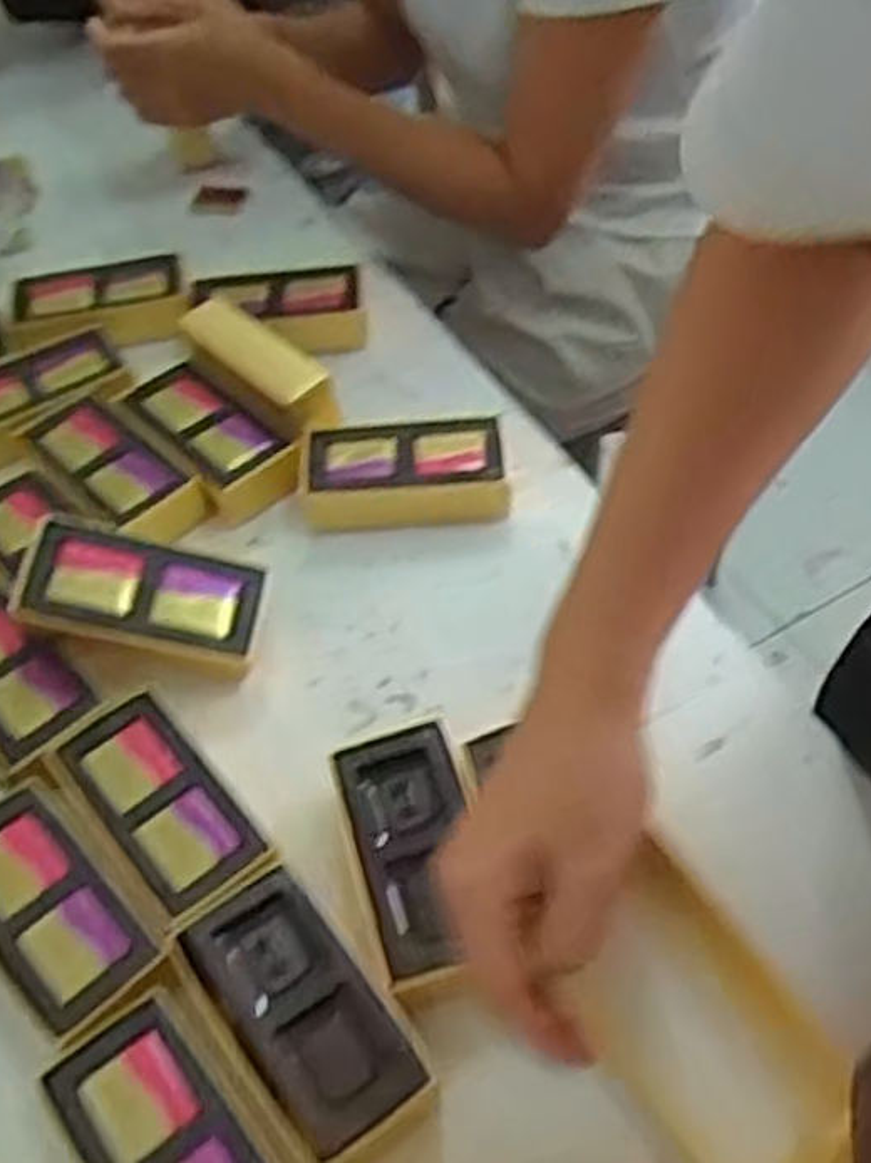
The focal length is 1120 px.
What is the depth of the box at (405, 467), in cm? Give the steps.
Opposite edges: (299, 483), (504, 467)
True size ≈ 11.7 cm
Size in pixels = √((504 − 299)² + (483 − 467)²) = 206 px
Depth = focal length × true size / size in pixels = 1120 × 11.7 / 206 = 63.6 cm
